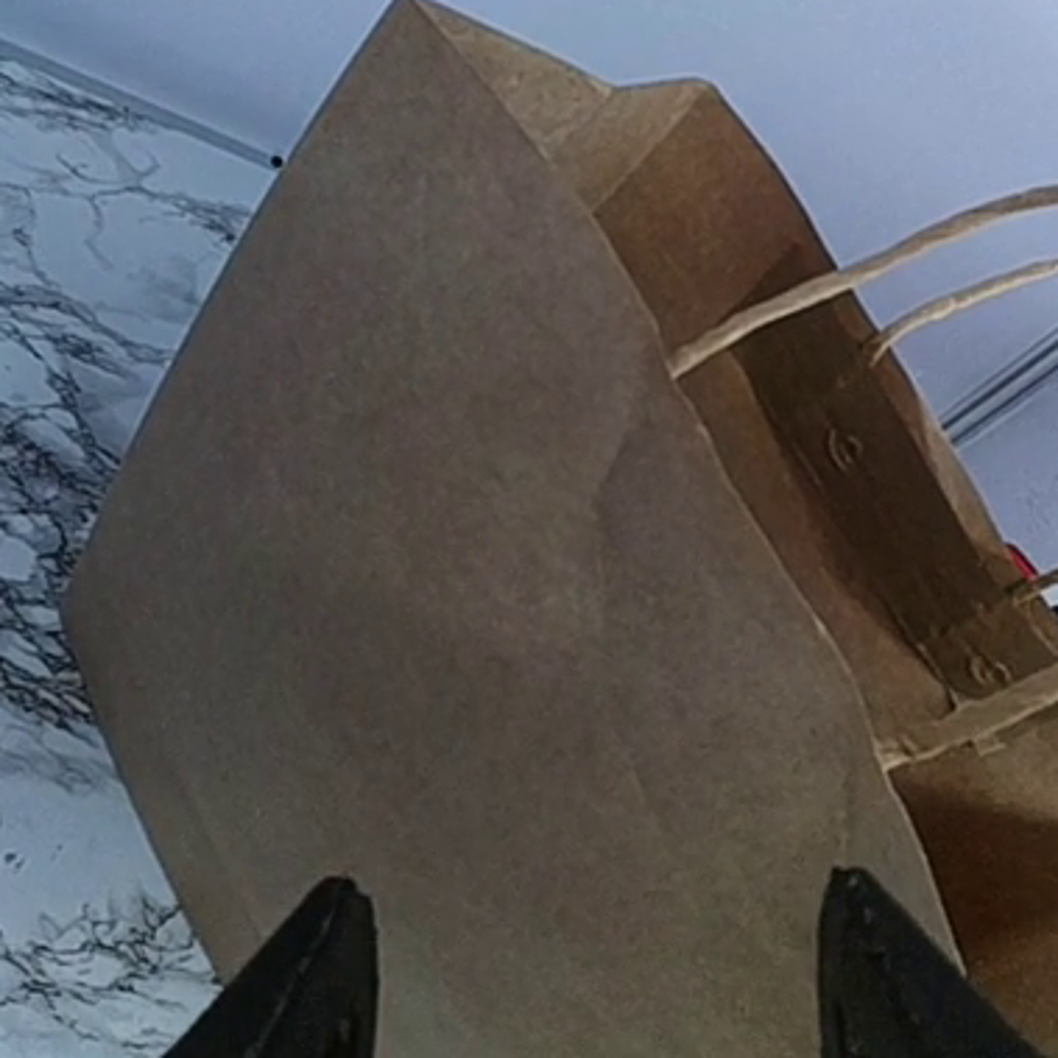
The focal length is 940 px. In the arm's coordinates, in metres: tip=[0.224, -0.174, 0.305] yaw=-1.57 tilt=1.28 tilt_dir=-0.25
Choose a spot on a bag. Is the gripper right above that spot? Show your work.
Bag: at (487, 621)
Spot straight below the gripper: (77, 1023)
Error right in the image: about 0.015 m
Error up in the image: about 0.069 m
Image right, in the arm's axes = (cos(yaw), sin(yaw)) = (cos(-1.57), sin(-1.57)) = (0.001, -1.000)
Image up, in the arm's axes = (-sin(yaw), cos(yaw)) = (1.000, 0.001)
Move = error right * image right + error up * image up = 0.015 * (0.001, -1.000) + 0.069 * (1.000, 0.001) = (0.069, -0.015) m
New position = tip + move = (0.224, -0.174) + (0.069, -0.015) = (0.293, -0.189) m
Length of the move = sqrt(0.069^2 + (-0.015)^2) = 0.071 m
Lined up (within 0.02 m)? 0.071 >= 0.02, so no
